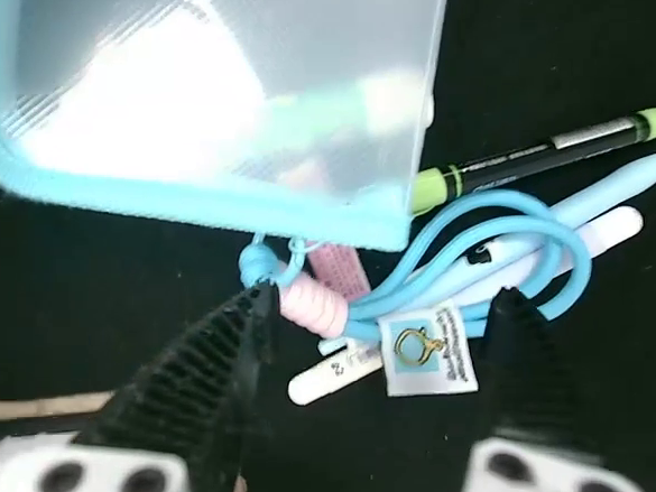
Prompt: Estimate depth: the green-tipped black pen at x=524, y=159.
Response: about 6.9 inches

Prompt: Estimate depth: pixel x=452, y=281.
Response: about 7.4 inches

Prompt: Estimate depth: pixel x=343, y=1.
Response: about 6.2 inches

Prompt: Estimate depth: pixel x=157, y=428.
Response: about 3.4 inches

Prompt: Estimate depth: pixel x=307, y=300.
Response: about 6.6 inches

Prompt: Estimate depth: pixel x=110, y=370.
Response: about 7.6 inches

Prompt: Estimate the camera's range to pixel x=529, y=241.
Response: about 7.3 inches

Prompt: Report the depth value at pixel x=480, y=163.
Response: about 6.8 inches

